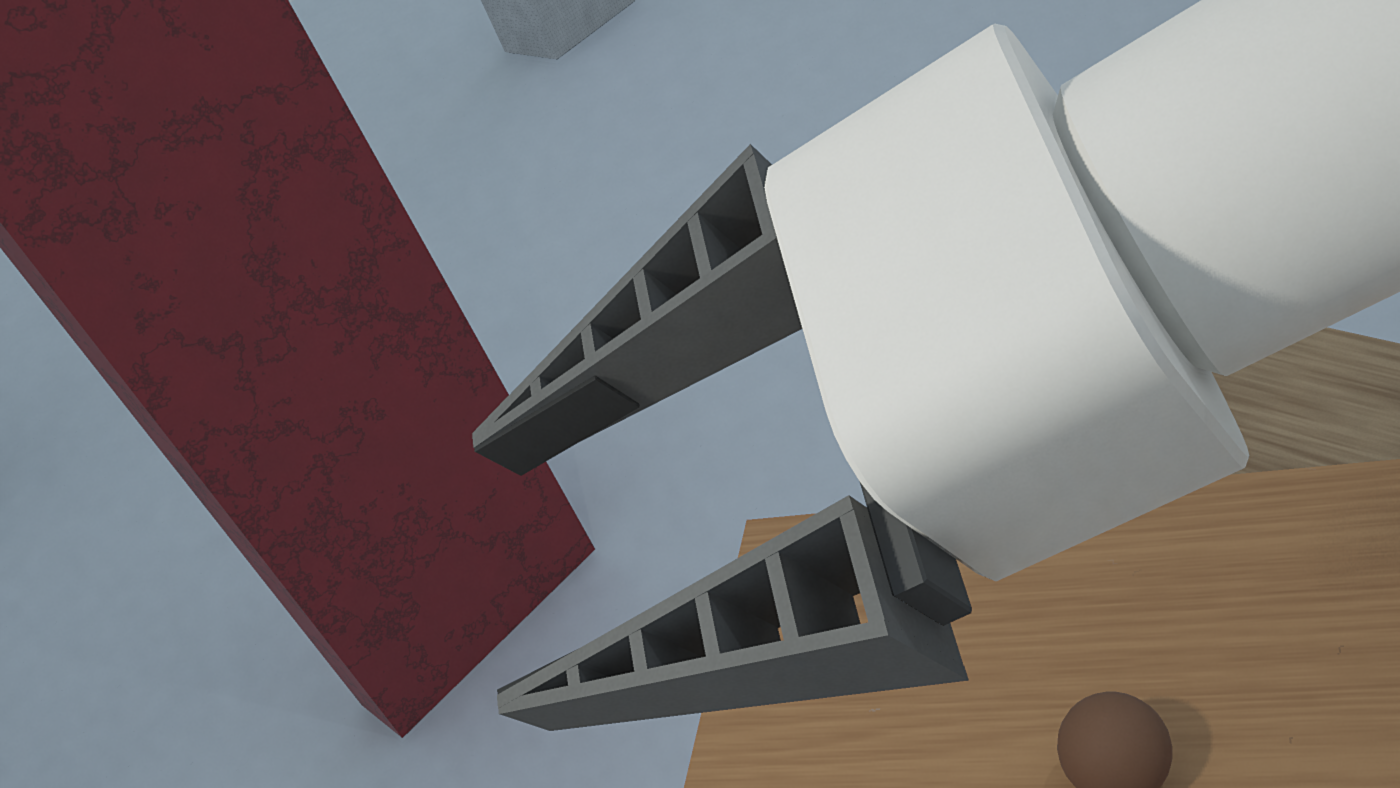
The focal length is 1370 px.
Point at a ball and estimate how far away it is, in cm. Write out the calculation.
Location: (1114, 743)
Endpoints: (1058, 739), (1170, 739)
Size in the image = 1170 − 1058 = 112 px
True size ≈ 3.8 cm
Depth = focal length × true size / size in the image = 1370 × 3.8 / 112 = 46.5 cm
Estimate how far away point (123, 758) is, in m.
2.088
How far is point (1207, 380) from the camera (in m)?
0.213
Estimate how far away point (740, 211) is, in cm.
26.0
